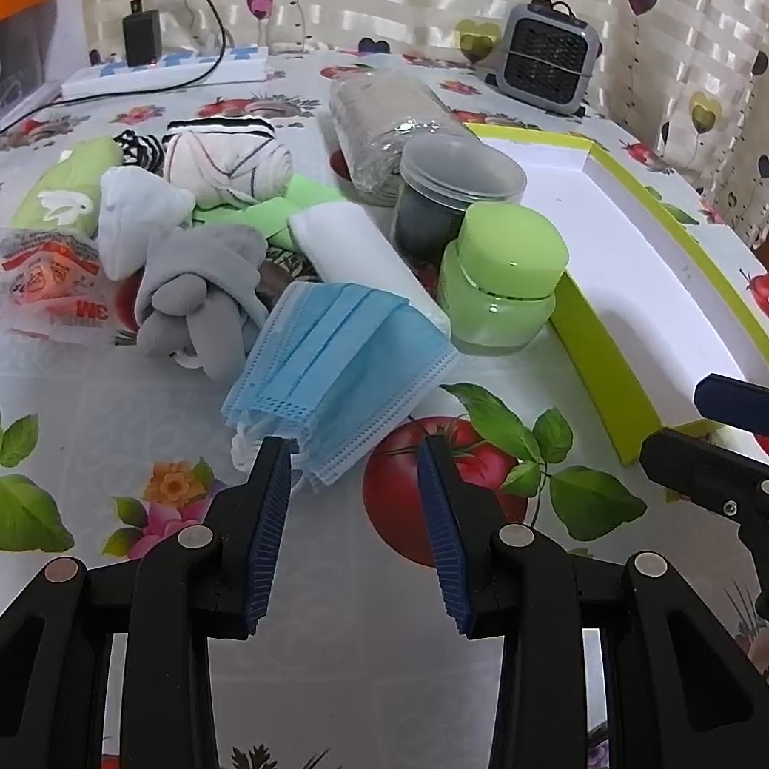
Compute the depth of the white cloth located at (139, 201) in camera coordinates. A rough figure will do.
8 in
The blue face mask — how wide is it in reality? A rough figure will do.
4 in
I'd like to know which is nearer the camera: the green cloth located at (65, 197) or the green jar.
the green jar
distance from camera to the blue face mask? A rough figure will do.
6 in
